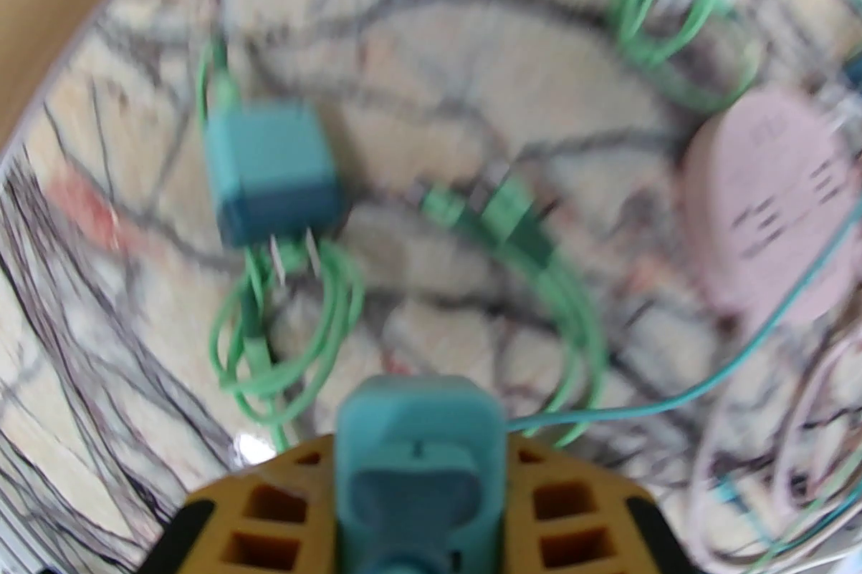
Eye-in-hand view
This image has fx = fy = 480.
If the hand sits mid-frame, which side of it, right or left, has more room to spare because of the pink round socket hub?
left

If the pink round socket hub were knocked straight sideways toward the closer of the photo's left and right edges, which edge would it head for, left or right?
right

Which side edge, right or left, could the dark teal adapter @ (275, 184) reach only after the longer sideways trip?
right

